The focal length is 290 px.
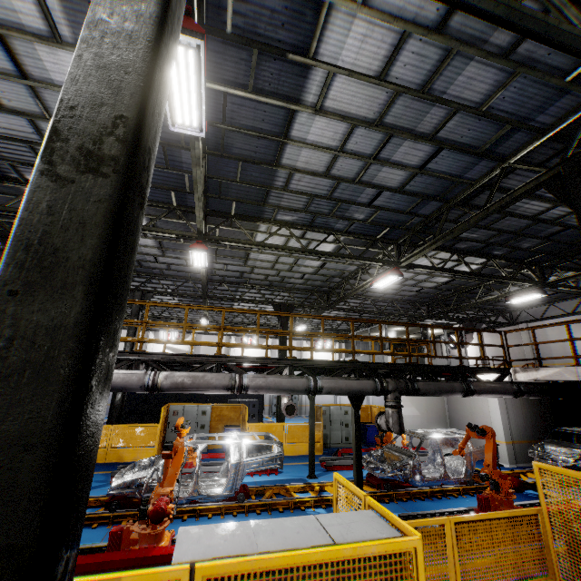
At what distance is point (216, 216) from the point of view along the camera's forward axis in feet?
33.4

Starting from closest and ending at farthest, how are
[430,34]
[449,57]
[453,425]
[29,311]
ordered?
[29,311], [430,34], [449,57], [453,425]

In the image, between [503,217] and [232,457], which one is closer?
[232,457]

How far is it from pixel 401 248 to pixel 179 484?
1135cm

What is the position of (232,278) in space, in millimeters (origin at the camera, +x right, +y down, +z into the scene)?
(-3352, -713, 16891)

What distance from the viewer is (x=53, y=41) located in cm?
506

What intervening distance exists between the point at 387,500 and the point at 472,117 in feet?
35.4

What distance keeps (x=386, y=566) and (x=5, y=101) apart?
10221 millimetres

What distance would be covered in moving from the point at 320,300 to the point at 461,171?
11.7 metres

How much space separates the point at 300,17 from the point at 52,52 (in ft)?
14.9

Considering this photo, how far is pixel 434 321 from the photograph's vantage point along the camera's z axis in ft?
88.6

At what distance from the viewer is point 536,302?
66.4ft

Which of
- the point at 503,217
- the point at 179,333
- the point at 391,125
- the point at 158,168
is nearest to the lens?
the point at 391,125

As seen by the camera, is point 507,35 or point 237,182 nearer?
point 507,35

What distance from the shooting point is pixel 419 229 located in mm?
10672

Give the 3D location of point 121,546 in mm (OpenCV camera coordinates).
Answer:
(-3221, 4862, 5527)

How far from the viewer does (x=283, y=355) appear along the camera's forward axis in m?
16.8

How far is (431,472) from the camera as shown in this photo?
1120 centimetres

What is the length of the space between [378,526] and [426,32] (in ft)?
23.0

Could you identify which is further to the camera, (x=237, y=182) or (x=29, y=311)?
(x=237, y=182)

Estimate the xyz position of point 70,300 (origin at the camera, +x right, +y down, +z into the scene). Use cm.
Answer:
(-100, 4, 132)

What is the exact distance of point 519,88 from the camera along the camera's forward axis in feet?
18.7

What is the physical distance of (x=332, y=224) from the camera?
10.9m
